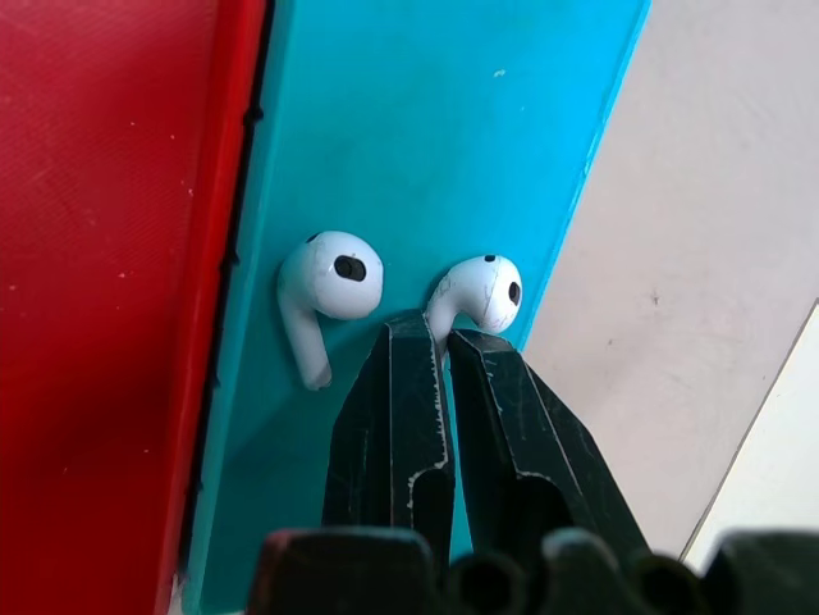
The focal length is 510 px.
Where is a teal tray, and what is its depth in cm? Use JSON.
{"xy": [421, 154], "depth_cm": 9.0}
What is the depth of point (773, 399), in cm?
22.2
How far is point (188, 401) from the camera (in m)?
0.09
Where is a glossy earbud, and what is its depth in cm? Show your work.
Position in the image: (479, 294)
Edge pixels: (425, 314), (521, 284)
Size in pixels = √((521 − 425)² + (314 − 284)²) = 101 px
Physical size ≈ 1.9 cm
Distance = focal length × physical size / size in pixels = 510 × 1.9 / 101 = 9.6 cm
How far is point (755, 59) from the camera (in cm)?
14.2
